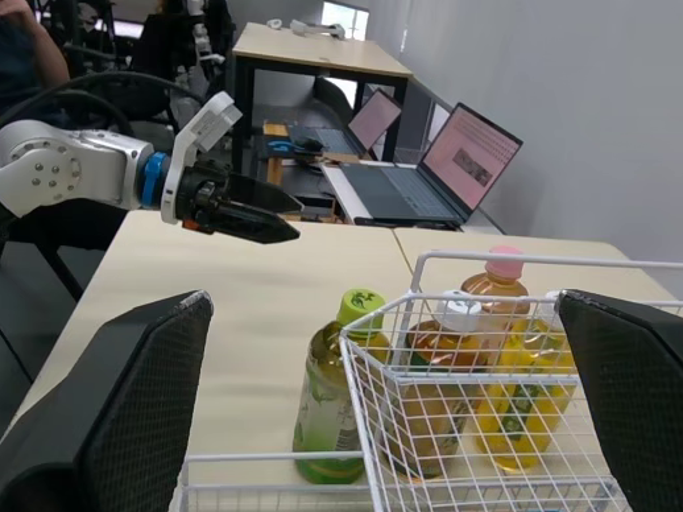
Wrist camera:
Operator: Depth to pixel (191, 161), please. (in cm) Answer in JSON.
Robot: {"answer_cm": 42.2}
Operator: Depth to pixel (471, 284), please. (in cm) Answer in JSON.
Robot: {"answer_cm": 42.1}
Operator: Depth to pixel (190, 358), please. (in cm) Answer in JSON.
Robot: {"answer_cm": 9.0}
Operator: Depth to pixel (129, 250), please. (in cm) Answer in JSON.
Robot: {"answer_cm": 63.3}
Operator: Depth to pixel (172, 205), please. (in cm) Answer in JSON.
Robot: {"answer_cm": 41.8}
Operator: Depth to pixel (206, 116), please. (in cm) Answer in JSON.
Robot: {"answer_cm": 40.8}
Operator: Tell me the distance between the camera and pixel (562, 300). (in cm) Answer in JSON.
Robot: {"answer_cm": 10.4}
